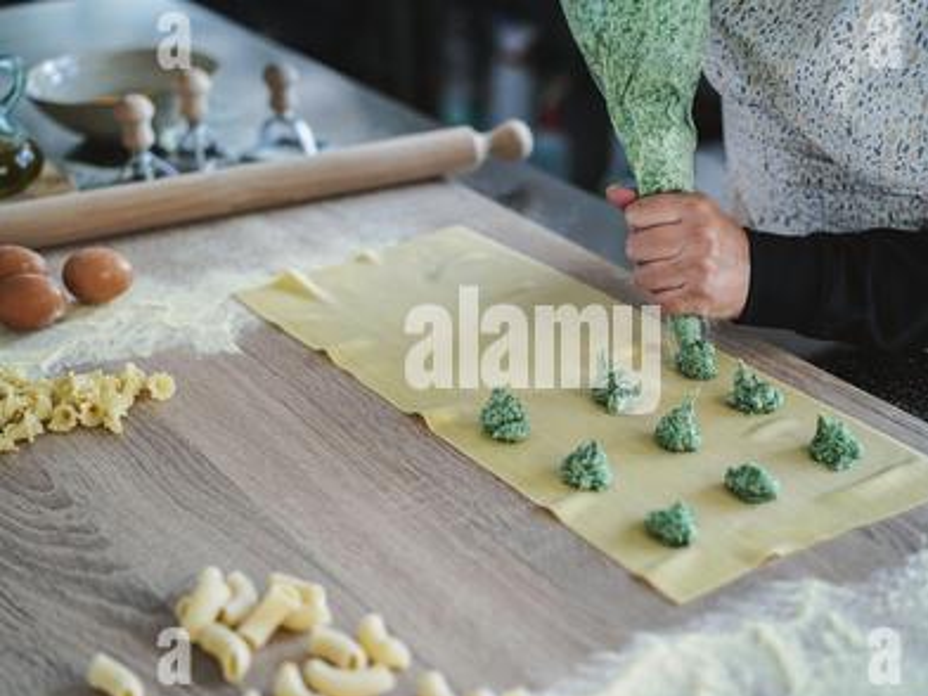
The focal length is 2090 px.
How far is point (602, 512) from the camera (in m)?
1.308
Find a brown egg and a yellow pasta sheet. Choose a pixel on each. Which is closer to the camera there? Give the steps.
Brown egg: at (98, 275), depth ~ 156.2 cm
Yellow pasta sheet: at (574, 420), depth ~ 141.0 cm
Compare the depths: 141.0 < 156.2
Closer to the camera: yellow pasta sheet
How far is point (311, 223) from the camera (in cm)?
171.8
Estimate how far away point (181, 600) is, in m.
1.233
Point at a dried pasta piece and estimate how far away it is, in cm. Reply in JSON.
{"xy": [349, 682], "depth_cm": 116.6}
